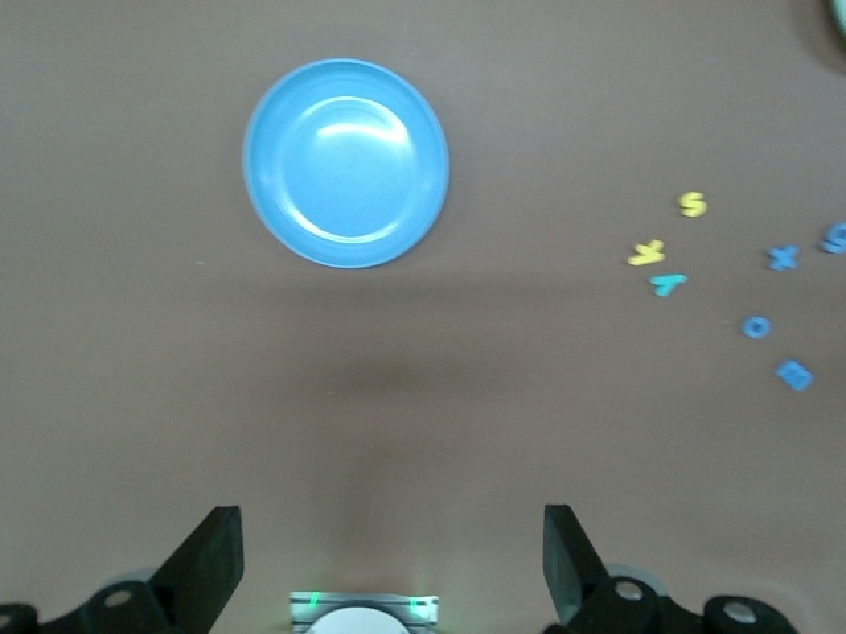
1. Quick check: the blue plate at pixel (348,157) wider than 9 centimeters? (Y/N)
Y
